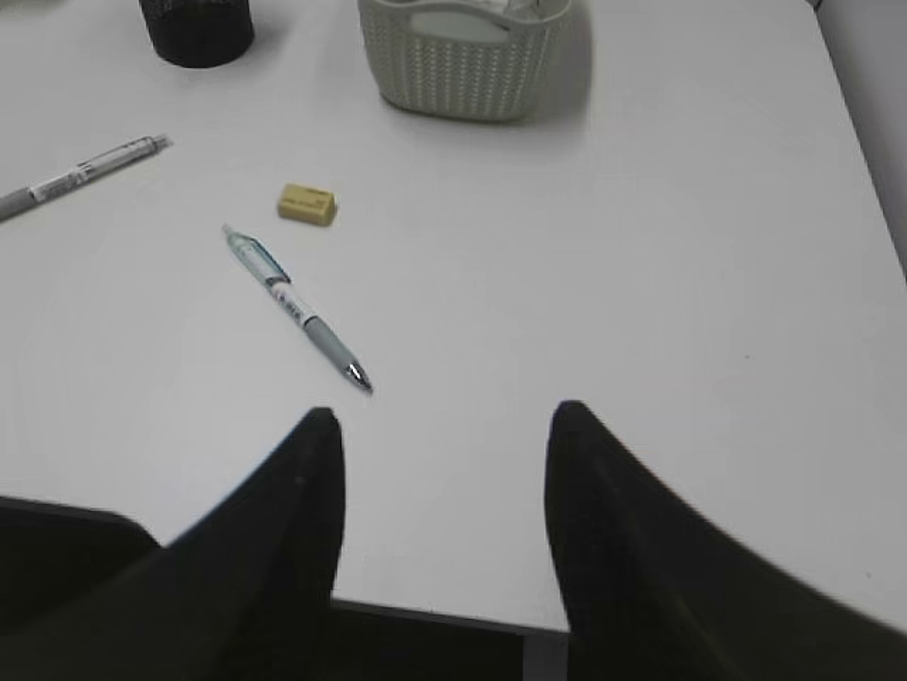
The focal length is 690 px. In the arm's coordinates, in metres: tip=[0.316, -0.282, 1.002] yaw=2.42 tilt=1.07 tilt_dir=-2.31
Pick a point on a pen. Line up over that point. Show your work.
Pen: pixel (298, 309)
Going straight down, the gripper lands: below the picture
Gap right in the picture ≈ -0.073 m
Gap up in the picture ≈ 0.186 m
Picture right, in the arm's axes = (cos(yaw), sin(yaw)) = (cos(2.42), sin(2.42)) = (-0.751, 0.661)
Picture up, in the arm's axes = (-sin(yaw), cos(yaw)) = (-0.661, -0.751)
Move = gap right · picture right + gap up · picture up = -0.073 · (-0.751, 0.661) + 0.186 · (-0.661, -0.751) = (-0.068, -0.188) m
New position = tip + move = (0.316, -0.282) + (-0.068, -0.188) = (0.248, -0.470) m
Distance to move = √((-0.068)² + (-0.188)²) = 0.200 m
Already lined up (within 0.02 m)? 0.200 ≥ 0.02, so no
